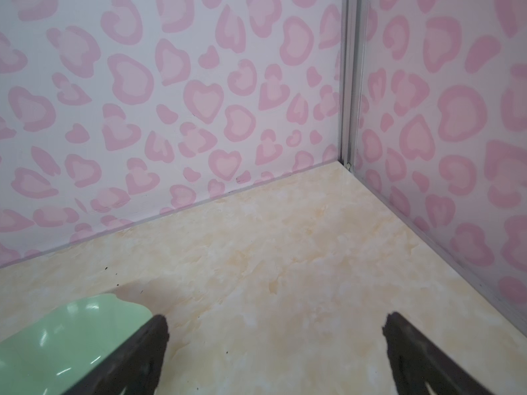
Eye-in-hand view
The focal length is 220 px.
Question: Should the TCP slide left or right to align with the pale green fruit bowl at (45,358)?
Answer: left

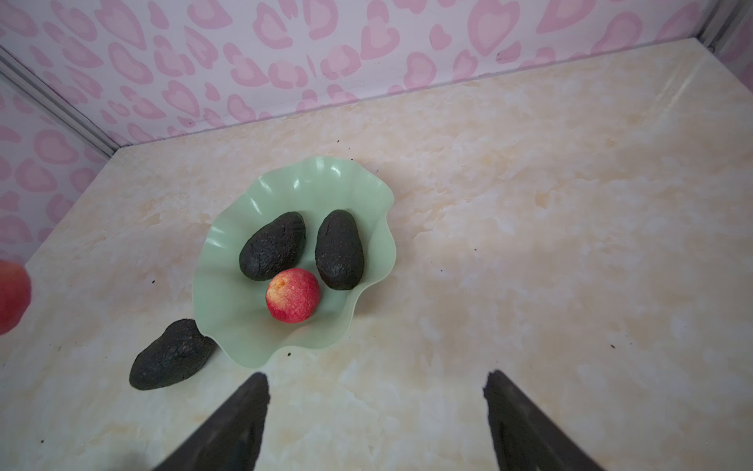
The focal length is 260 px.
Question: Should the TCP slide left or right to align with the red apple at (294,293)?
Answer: left

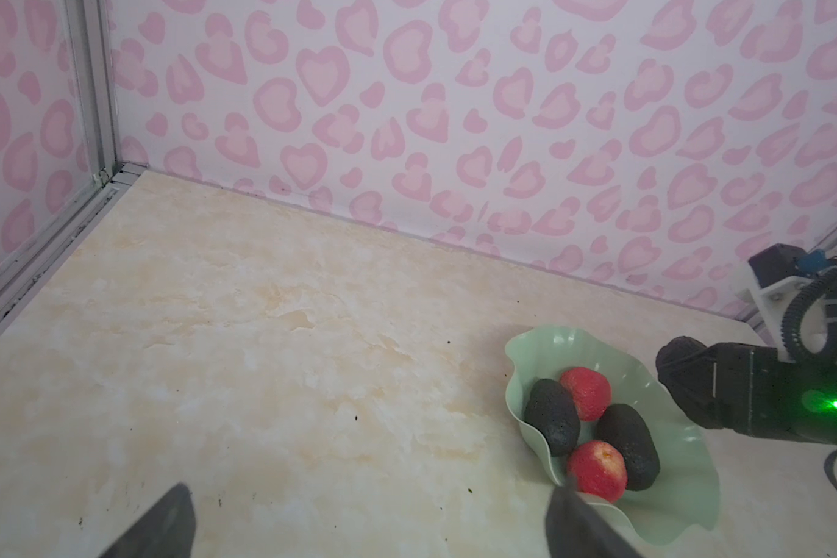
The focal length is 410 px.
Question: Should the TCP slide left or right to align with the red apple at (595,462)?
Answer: right

